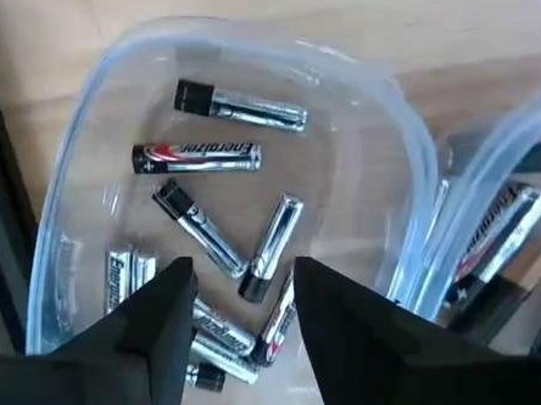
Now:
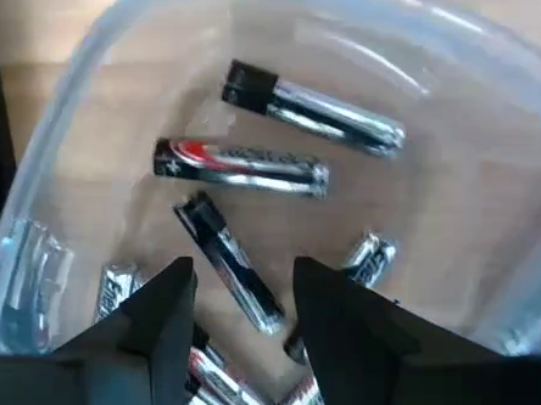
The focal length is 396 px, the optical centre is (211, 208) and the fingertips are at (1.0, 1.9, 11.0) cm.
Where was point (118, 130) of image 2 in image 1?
[104, 143]
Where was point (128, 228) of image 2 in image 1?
[121, 216]
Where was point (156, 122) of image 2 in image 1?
[131, 133]
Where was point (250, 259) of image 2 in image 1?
[215, 226]
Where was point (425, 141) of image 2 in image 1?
[322, 117]
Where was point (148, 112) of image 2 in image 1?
[123, 126]
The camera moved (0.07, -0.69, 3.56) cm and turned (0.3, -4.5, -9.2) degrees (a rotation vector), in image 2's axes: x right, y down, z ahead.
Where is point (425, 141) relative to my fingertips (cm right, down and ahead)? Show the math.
Match in image 1: (322, 117)
Lens distortion: small
With the camera's turn undone = (322, 117) rotated by (-0.3, 4.5, 9.2) degrees = (370, 139)
Shift in x = 370 − 425 = -55 px
Pixels from centre = 370 − 211 = 159 px
Depth = (focal length × move right − pixels from centre × move ahead) / shift = (396 × 0.07 − 159 × 3.56) / (-55) = (27.72 − 566.04) / (-55) = -538.32 / (-55) = 9.8 cm
Right of the camera = (x − centre x) × depth / focal length = (425 − 211) × 9.8 / 396 = 5.3 cm
Down from the camera = (y − centre y) × depth / focal length = (141 − 208) × 9.8 / 396 = -1.7 cm
From the fingertips = (right, down, depth) − fingertips = (5.3, -1.7, 9.8) − (1.0, 1.9, 11.0) = (4.3, -3.6, -1.2) cm
If I closed now, would that point be between the fingertips? no
